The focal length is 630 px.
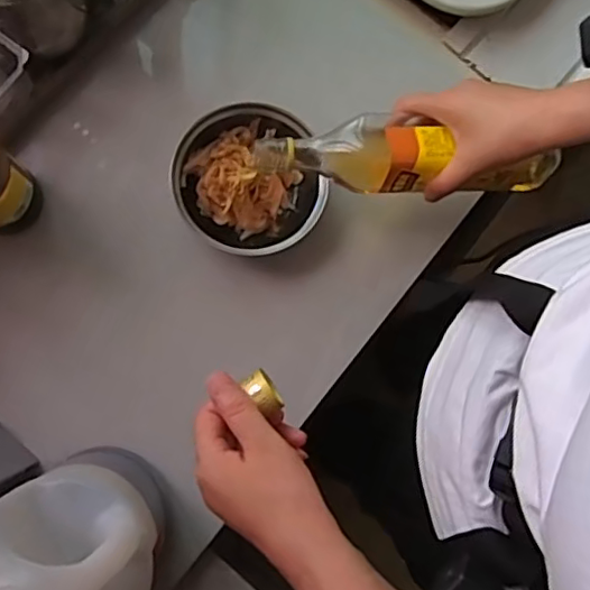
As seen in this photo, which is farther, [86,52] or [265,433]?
[86,52]

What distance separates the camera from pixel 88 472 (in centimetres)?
44.7

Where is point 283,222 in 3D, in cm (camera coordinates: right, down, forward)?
(-1.2, -7.1, 61.4)

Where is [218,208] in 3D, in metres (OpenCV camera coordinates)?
(-0.072, -0.081, 0.582)

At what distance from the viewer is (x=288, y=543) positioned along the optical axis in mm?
361

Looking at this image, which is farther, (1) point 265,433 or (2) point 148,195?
(2) point 148,195

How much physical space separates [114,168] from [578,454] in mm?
521

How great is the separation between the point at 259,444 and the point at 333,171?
25.3 cm

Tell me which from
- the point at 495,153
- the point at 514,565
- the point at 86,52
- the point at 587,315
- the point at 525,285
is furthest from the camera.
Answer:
the point at 86,52

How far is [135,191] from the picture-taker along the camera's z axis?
64.9 cm

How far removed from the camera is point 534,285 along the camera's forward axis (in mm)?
393

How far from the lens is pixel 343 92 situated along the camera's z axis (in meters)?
0.695

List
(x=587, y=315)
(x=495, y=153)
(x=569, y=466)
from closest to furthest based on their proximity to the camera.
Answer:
(x=569, y=466) → (x=587, y=315) → (x=495, y=153)

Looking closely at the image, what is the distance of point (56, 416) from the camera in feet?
1.965

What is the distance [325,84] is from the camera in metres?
0.695

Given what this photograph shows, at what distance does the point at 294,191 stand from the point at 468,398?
0.290 meters

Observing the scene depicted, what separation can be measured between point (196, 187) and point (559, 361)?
375mm

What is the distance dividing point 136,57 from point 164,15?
2.21 inches

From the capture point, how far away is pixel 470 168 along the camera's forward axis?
50.6 cm

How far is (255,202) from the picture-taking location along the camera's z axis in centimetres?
58.4

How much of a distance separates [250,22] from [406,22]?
0.555 ft

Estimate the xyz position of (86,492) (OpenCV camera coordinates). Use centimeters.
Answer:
(-13.7, 12.9, 41.9)

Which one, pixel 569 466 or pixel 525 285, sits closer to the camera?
pixel 569 466
